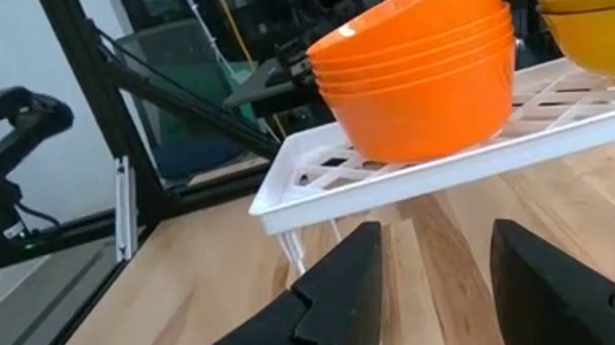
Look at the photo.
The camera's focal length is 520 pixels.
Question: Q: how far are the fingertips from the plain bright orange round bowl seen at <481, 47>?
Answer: Around 7.0 inches, I'd say.

